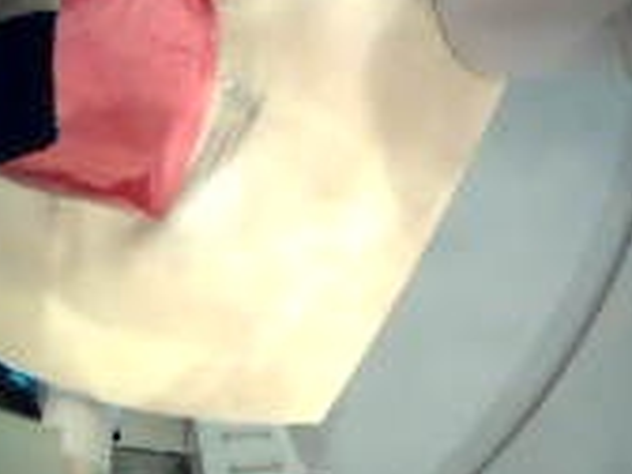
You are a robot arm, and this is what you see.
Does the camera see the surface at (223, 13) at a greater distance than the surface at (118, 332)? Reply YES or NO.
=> NO.
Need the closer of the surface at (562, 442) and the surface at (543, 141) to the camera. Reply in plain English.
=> The surface at (562, 442) sits closer.
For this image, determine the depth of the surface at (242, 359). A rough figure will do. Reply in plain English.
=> 31 centimeters or so.
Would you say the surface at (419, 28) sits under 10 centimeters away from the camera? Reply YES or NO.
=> NO.
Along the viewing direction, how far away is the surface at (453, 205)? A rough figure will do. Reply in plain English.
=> Approximately 85 centimeters.
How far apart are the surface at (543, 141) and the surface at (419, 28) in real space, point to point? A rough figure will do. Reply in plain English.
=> About 66 centimeters, straight-line.
